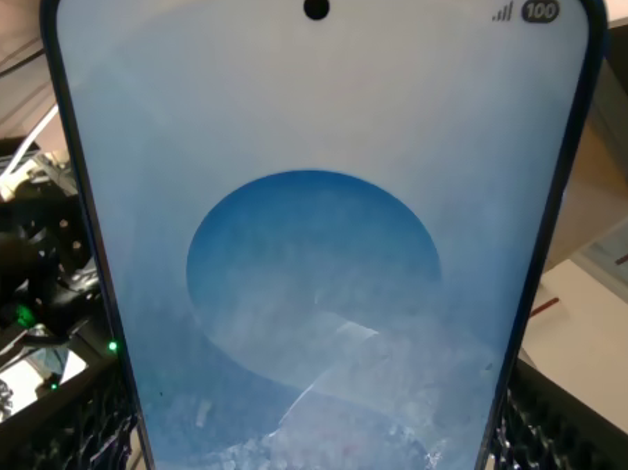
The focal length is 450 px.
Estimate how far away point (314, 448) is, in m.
0.094
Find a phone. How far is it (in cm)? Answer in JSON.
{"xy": [322, 118], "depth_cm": 6.8}
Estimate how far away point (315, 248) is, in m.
0.077
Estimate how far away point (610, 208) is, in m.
0.953
